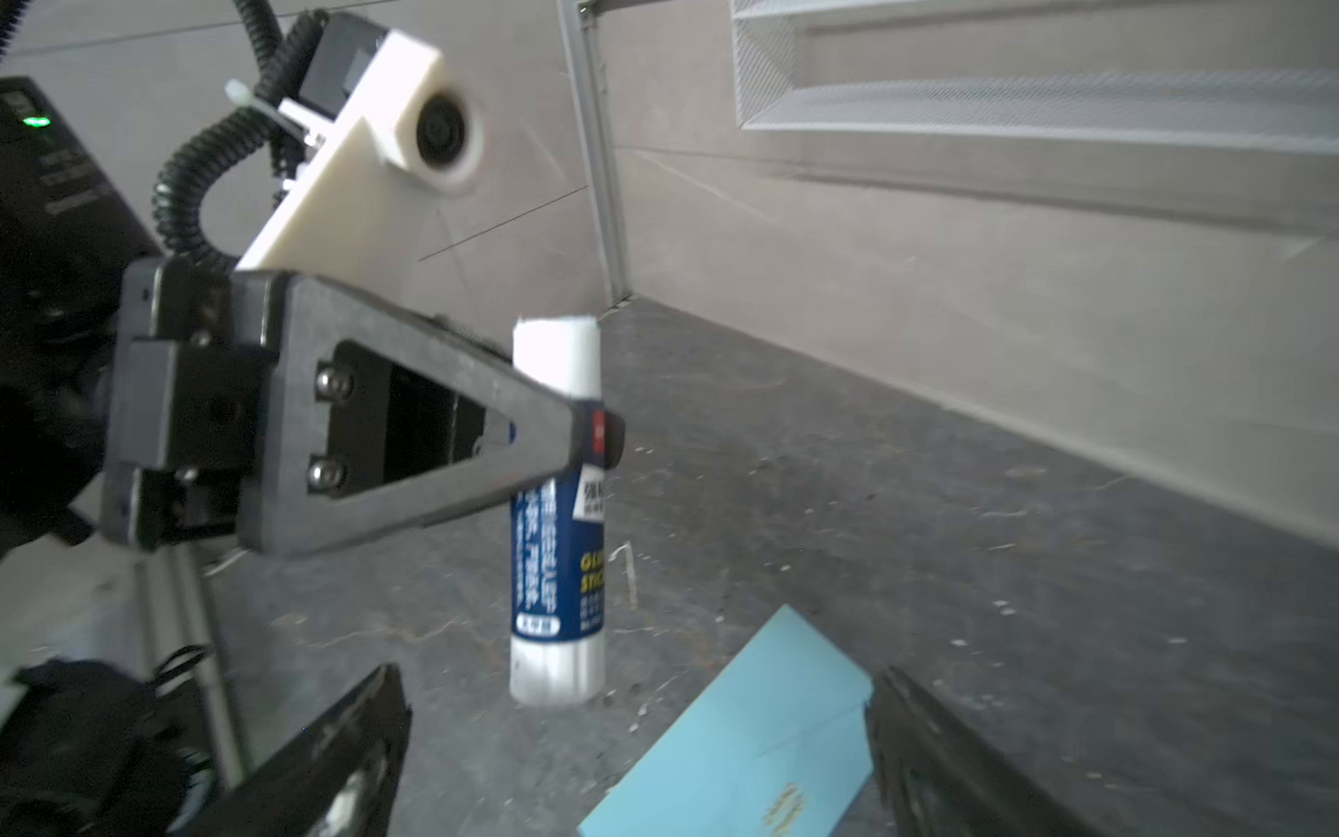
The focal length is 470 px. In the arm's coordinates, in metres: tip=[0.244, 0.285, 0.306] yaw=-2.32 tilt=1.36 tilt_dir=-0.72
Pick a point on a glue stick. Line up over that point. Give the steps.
Glue stick: pixel (557, 552)
Going straight down, the gripper lands: below the image
Error right in the image ≈ -0.019 m
Error up in the image ≈ 0.030 m
Image right, in the arm's axes = (cos(yaw), sin(yaw)) = (cos(-2.32), sin(-2.32)) = (-0.681, -0.732)
Image up, in the arm's axes = (-sin(yaw), cos(yaw)) = (0.732, -0.681)
Move = error right * image right + error up * image up = -0.019 * (-0.681, -0.732) + 0.030 * (0.732, -0.681) = (0.035, -0.007) m
New position = tip + move = (0.244, 0.285) + (0.035, -0.007) = (0.279, 0.278) m
Distance to move = sqrt(0.035^2 + (-0.007)^2) = 0.036 m
Lined up already (within 0.02 m)? 0.036 >= 0.02, so no
